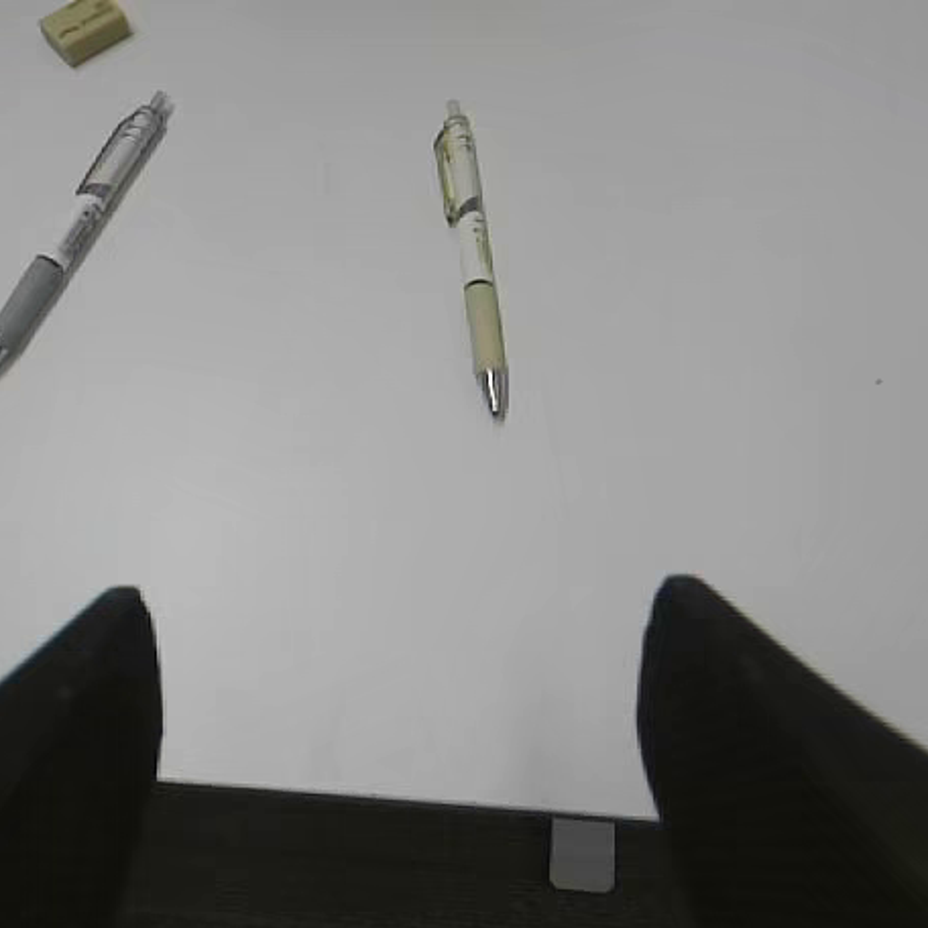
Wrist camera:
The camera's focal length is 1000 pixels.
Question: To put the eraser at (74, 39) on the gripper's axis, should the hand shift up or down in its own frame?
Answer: up

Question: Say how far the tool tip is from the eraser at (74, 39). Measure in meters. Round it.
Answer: 0.39 meters

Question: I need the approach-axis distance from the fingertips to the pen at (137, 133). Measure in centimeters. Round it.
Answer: 32 centimeters

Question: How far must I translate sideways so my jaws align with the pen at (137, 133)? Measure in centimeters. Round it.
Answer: left: 10 centimeters

